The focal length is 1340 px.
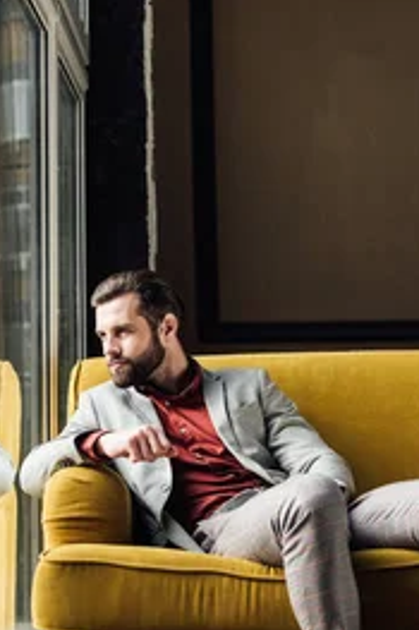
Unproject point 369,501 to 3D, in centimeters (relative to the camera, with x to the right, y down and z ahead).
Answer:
(33, 38, 271)

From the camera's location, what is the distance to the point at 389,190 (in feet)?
15.1

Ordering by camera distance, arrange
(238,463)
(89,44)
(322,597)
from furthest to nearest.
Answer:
(89,44) → (238,463) → (322,597)

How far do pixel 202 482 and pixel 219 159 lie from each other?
191cm

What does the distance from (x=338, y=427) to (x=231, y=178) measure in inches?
59.1

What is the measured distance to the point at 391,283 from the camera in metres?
4.58

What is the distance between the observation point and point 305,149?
15.1ft

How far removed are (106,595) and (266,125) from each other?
2.39 m

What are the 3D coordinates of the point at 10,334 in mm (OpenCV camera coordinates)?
(-453, 43, 3084)

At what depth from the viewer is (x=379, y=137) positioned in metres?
4.61

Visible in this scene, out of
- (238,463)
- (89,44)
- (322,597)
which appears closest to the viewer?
(322,597)

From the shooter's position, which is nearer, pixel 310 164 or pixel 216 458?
pixel 216 458

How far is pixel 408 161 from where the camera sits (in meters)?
4.60

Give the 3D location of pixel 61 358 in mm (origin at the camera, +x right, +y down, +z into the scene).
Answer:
(-432, 125, 3935)

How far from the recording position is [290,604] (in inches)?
101

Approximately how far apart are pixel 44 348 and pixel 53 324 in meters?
0.10

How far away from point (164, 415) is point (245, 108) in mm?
1887

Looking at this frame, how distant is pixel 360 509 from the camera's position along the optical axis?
8.92 feet

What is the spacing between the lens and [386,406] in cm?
332

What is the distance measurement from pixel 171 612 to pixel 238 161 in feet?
7.57

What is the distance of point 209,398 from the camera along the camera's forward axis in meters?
2.98

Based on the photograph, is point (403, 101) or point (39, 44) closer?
point (39, 44)

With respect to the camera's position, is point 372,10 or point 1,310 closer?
point 1,310
